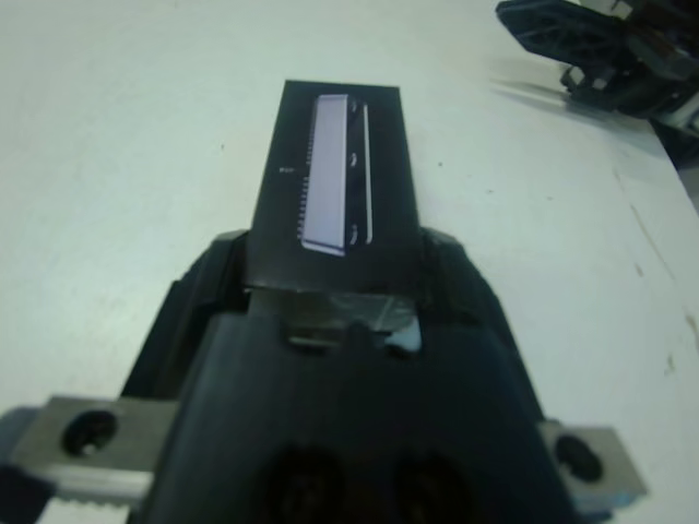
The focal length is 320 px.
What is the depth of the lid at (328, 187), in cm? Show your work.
True size ≈ 5.5 cm
Endpoints: (262, 184), (413, 193)
Size in pixels = sqrt((413 - 262)^2 + (193 - 184)^2) = 151 px
Distance = focal length * true size / size in pixels = 320 * 5.5 / 151 = 11.7 cm
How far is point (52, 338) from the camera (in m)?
0.124
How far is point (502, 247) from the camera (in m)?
0.174
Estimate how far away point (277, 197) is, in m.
0.113
